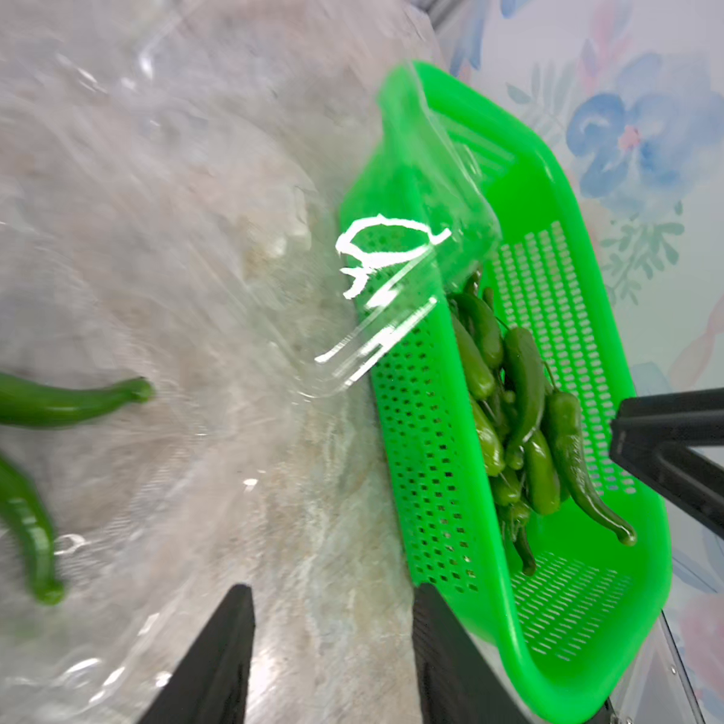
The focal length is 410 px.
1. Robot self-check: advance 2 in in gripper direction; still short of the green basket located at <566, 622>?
Yes
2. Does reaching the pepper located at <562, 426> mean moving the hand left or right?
right
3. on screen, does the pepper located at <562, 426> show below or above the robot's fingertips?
Above
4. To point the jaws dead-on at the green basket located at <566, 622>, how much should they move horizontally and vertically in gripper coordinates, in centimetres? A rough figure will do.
right: 16; down: 18
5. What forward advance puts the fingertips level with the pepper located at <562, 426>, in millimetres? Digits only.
169
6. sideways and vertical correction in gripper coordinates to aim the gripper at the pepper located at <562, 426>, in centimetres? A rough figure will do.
right: 16; down: 7
